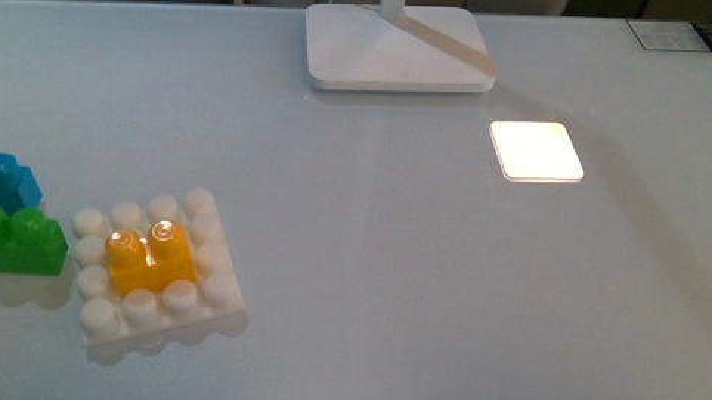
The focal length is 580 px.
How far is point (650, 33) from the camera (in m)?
0.77
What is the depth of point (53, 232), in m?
0.48
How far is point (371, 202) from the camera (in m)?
0.95
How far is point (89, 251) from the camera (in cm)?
47.7
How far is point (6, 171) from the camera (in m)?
0.51
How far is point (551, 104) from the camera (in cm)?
67.8
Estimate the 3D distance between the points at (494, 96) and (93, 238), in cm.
47.7
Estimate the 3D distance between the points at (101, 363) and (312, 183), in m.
0.28
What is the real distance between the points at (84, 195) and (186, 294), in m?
0.18
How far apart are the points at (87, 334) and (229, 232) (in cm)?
15.0
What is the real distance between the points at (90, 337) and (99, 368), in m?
0.03
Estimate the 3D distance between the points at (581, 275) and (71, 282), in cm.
44.9
